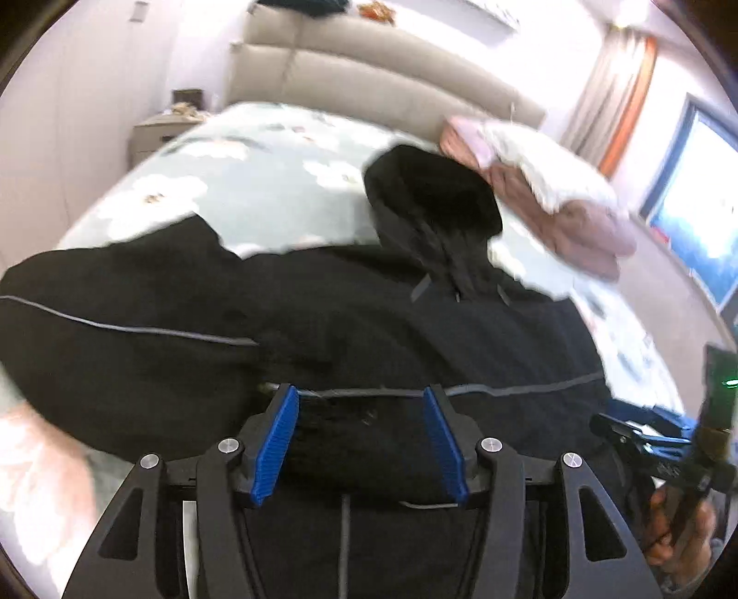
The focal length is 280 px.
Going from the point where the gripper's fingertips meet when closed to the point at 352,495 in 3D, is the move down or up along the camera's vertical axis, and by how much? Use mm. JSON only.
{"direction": "down", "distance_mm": 77}

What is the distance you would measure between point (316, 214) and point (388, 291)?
0.194 meters

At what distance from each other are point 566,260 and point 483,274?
1.949 feet

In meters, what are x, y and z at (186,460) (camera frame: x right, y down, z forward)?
(-0.055, 0.046, 0.067)

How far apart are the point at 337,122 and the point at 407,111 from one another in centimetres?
45.5

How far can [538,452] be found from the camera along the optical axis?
0.685 feet

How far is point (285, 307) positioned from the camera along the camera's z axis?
0.228 metres

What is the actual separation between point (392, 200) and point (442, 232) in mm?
113

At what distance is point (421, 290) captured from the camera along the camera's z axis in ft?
1.026

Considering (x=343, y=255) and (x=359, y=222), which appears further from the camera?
(x=359, y=222)

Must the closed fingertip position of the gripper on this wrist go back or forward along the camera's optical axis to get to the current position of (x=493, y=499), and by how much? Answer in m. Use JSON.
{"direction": "back", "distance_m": 0.079}

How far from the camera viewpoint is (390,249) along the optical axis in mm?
321

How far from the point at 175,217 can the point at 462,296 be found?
0.384 meters

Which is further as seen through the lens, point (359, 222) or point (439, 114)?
point (439, 114)

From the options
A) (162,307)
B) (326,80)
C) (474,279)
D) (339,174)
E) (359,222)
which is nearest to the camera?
(162,307)

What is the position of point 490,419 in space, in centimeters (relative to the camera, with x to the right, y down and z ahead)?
(11.2, 9.4, 22.2)

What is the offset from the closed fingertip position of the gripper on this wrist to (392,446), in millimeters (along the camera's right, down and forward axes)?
(20, 57, 50)

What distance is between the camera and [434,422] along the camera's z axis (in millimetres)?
95

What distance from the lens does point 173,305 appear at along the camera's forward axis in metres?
0.179

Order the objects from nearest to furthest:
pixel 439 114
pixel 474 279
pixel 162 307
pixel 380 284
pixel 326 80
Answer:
1. pixel 162 307
2. pixel 380 284
3. pixel 474 279
4. pixel 326 80
5. pixel 439 114

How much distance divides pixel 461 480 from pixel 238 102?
1.627 m

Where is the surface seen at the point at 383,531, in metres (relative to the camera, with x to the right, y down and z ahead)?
(0.012, 0.134, 0.137)

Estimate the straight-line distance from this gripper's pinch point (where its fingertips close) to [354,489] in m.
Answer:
0.077

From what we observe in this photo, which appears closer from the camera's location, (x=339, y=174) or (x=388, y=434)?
(x=388, y=434)

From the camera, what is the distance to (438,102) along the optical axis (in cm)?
120.6

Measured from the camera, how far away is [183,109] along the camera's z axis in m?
0.975

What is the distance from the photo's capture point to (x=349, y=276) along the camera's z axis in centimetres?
28.9
